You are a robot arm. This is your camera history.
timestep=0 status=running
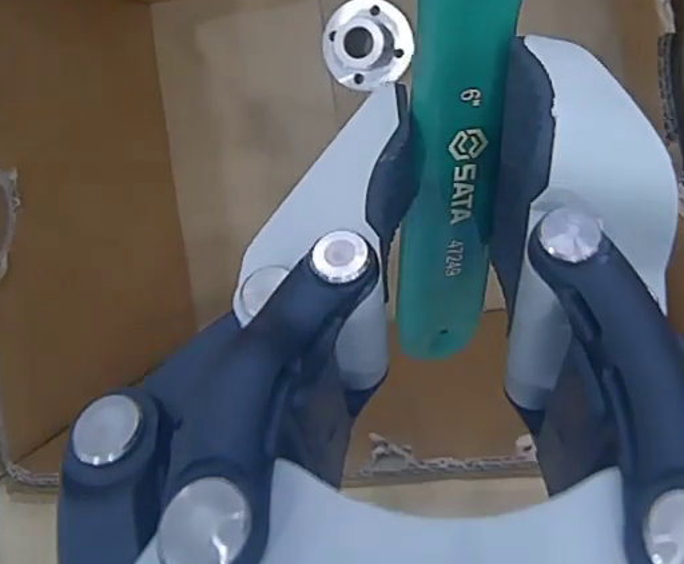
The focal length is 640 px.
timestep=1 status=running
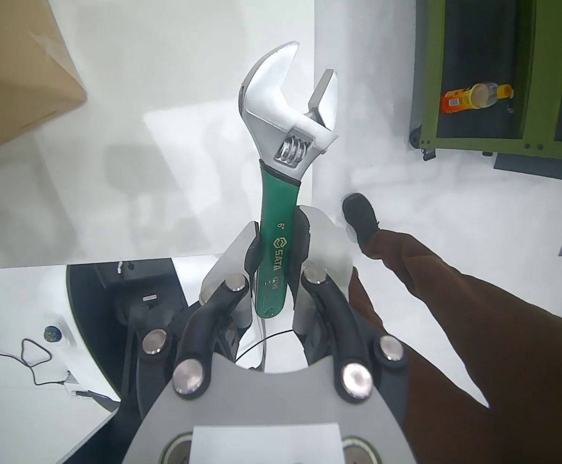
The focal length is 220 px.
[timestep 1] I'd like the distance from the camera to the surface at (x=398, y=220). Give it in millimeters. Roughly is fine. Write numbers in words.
Nine hundred sixteen millimetres
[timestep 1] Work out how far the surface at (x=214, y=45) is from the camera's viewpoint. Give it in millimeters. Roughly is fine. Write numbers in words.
One hundred fifty-eight millimetres
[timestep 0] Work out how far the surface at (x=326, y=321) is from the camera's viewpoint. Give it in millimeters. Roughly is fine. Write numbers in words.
Eighty-six millimetres
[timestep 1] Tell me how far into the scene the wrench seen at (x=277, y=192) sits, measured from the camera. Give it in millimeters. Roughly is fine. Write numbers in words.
One hundred four millimetres
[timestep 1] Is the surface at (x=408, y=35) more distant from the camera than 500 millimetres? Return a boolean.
True
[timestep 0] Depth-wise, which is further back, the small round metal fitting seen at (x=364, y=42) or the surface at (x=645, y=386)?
The small round metal fitting seen at (x=364, y=42)
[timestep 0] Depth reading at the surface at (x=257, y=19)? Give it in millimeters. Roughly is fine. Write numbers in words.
Three hundred eighty-nine millimetres
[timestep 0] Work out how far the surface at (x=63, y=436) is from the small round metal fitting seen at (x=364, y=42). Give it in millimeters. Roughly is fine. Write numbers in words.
Two hundred forty-five millimetres
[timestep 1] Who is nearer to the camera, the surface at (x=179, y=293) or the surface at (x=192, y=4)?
The surface at (x=192, y=4)
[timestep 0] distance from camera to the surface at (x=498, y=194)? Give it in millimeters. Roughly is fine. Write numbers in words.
One hundred twenty millimetres
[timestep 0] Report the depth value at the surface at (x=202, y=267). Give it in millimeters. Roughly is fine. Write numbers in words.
Four hundred forty-seven millimetres
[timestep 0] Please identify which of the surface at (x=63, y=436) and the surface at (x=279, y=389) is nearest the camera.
The surface at (x=279, y=389)
